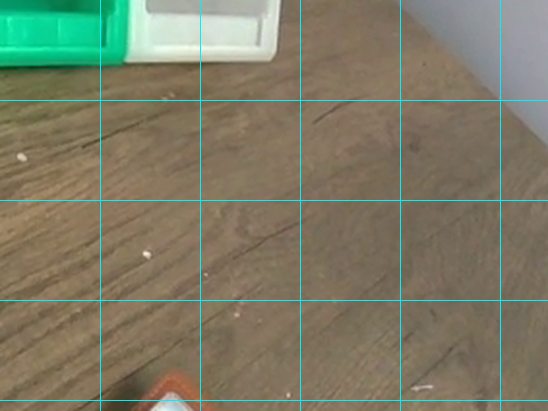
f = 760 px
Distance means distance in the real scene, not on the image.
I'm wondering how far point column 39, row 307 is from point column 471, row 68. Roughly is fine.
22 inches
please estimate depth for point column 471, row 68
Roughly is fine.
31 inches
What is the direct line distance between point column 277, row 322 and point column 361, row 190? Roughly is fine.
6 inches
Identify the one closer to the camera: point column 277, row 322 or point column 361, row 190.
point column 277, row 322
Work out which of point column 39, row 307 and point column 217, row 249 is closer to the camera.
point column 39, row 307
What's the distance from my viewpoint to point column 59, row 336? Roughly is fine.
14 inches
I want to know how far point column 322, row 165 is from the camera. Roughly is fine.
21 inches
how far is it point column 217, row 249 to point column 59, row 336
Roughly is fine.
5 inches
